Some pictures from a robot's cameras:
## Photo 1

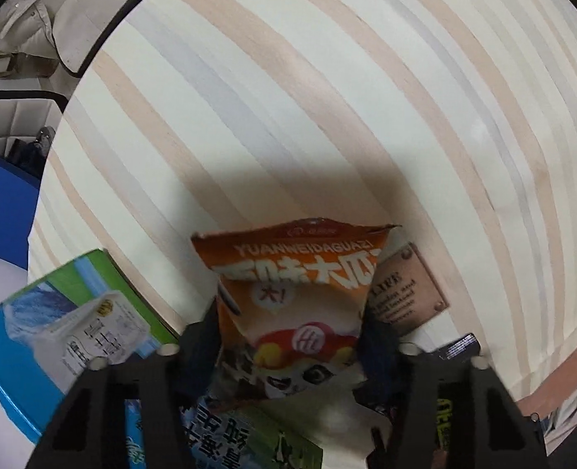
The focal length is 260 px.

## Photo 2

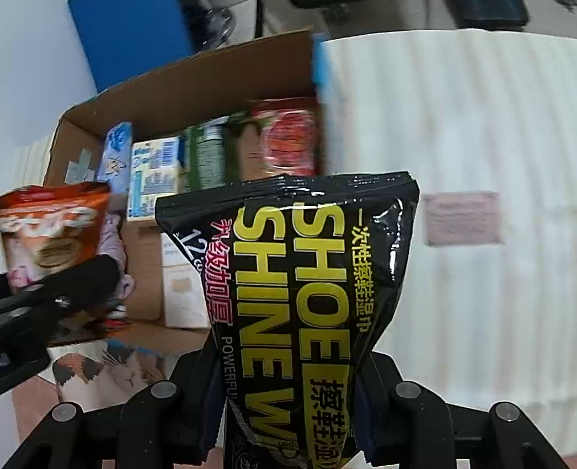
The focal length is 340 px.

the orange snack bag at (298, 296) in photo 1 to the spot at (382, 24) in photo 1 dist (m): 0.105
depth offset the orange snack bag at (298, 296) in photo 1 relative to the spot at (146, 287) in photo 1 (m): -0.043
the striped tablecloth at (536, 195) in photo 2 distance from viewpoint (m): 0.241
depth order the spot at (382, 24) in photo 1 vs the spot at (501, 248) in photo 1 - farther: spot at (501, 248) in photo 1
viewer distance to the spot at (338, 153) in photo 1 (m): 0.087
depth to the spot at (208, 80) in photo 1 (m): 0.084
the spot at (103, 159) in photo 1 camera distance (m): 0.100
